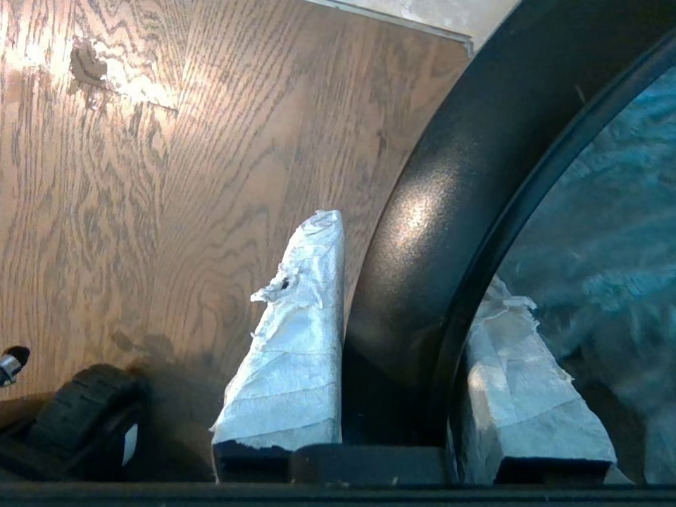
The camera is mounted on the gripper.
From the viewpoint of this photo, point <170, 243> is 52.2 centimeters away.
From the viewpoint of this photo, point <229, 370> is 54.4 centimeters away.
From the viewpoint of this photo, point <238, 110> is 46.3 centimeters away.
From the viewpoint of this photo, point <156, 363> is 57.2 centimeters away.
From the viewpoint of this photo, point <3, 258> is 59.5 centimeters away.
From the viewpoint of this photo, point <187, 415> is 58.1 centimeters away.
